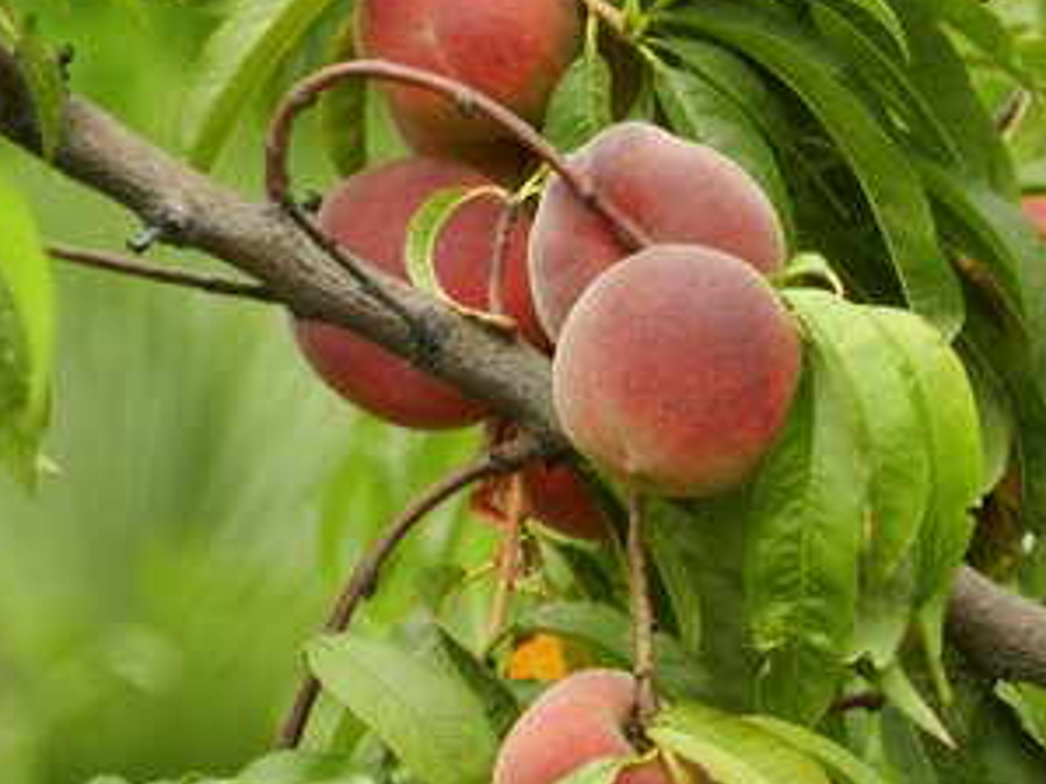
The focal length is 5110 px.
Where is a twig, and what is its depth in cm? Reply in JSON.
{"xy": [103, 257], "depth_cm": 133.9}
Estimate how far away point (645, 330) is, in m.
1.188
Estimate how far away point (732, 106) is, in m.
1.311
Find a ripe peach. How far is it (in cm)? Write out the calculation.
Location: (460, 274)
Opposite edges: (393, 421), (439, 159)
Span in the image = √((439 − 393)² + (421 − 159)²) = 266 px
Real span ≈ 7.0 cm
Depth = focal length × real span ÷ span in the image = 5110 × 7.0 ÷ 266 = 134.5 cm
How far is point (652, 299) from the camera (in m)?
1.191
